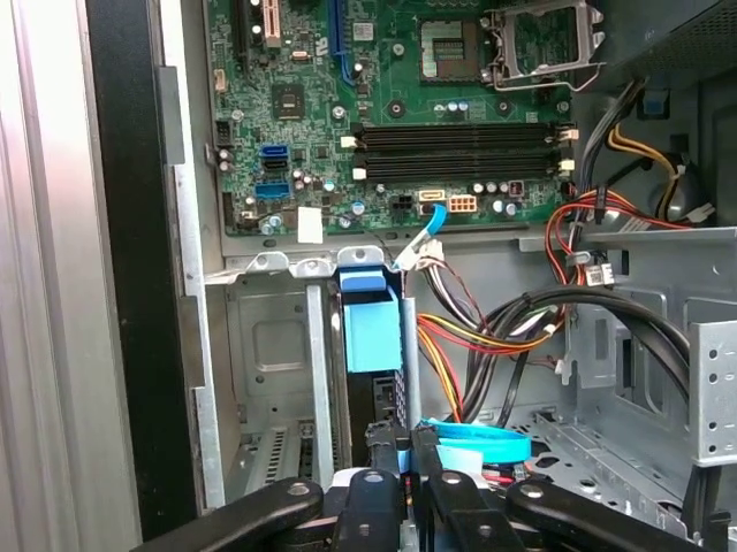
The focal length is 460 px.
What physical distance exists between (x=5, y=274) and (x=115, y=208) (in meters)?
0.23

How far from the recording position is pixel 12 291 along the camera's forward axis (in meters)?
0.31

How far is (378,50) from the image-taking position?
30.5 centimetres

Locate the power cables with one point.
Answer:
(461, 343)

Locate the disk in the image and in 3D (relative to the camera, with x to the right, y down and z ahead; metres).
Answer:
(371, 328), at (0.001, 0.018, 0.175)

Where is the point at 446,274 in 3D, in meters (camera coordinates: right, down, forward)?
(0.053, -0.005, 0.309)

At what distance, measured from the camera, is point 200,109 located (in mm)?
276

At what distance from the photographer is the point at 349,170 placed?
30.7cm

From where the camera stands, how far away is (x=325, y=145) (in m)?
0.30

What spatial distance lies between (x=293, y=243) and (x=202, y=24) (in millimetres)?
152

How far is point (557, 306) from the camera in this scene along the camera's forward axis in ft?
0.98

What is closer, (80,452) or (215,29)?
(215,29)

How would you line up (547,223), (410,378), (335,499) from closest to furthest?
1. (335,499)
2. (410,378)
3. (547,223)

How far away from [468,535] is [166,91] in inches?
6.04

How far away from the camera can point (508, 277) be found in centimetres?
34.1

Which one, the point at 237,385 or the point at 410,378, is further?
the point at 237,385

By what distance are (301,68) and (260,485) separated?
0.844 feet

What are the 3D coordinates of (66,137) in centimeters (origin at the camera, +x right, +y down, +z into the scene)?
(-20.4, -9.7, 30.3)

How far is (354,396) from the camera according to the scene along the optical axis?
180 mm
